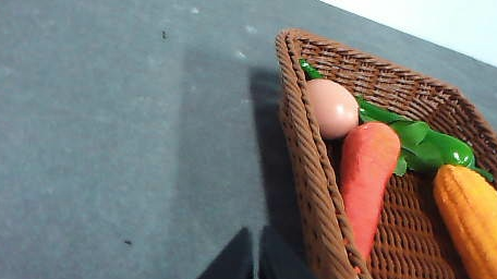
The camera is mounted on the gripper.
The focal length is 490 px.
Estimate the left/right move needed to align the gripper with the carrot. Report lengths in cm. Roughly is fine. My estimate is 8 cm to the right.
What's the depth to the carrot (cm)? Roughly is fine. Estimated at 34 cm.
